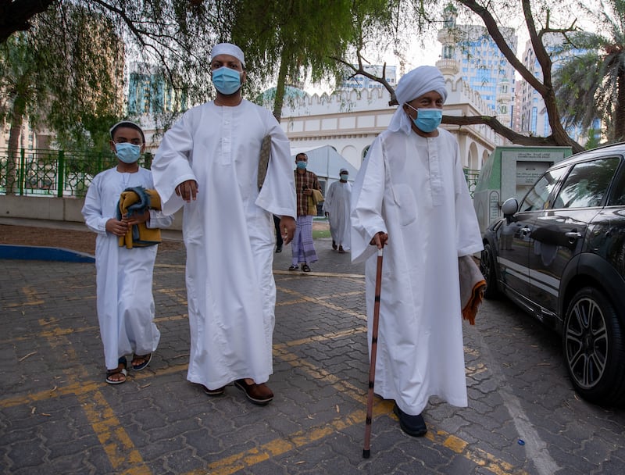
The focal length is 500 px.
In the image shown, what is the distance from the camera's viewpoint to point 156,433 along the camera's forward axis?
272 centimetres

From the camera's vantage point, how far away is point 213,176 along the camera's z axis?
325 cm

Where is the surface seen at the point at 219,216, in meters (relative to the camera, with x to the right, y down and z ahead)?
(-0.60, -0.14, 3.26)

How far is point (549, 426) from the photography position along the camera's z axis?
2.98 meters

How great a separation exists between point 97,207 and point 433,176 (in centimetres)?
235

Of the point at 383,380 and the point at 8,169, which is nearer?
the point at 383,380

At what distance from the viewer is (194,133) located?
3.35 m

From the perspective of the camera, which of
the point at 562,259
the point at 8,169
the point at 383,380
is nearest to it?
the point at 383,380

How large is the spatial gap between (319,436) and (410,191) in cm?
151

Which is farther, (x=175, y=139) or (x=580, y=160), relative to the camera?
(x=580, y=160)

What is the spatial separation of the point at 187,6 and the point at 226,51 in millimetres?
6509

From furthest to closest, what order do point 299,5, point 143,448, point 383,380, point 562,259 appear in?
point 299,5 > point 562,259 > point 383,380 > point 143,448

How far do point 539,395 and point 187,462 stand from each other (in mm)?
2395

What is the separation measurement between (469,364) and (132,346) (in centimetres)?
263

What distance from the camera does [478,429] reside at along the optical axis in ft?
9.53

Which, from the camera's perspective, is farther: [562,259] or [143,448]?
[562,259]

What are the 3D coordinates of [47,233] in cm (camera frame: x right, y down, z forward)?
(-613, -8, 1156)

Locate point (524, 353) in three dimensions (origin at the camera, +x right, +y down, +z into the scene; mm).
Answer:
(1868, 1021, 4402)

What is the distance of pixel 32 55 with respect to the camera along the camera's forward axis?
964 cm

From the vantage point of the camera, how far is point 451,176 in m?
3.09

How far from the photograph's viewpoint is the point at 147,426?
2805mm

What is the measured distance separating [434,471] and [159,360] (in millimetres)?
2309

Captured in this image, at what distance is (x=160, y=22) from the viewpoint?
30.1 ft
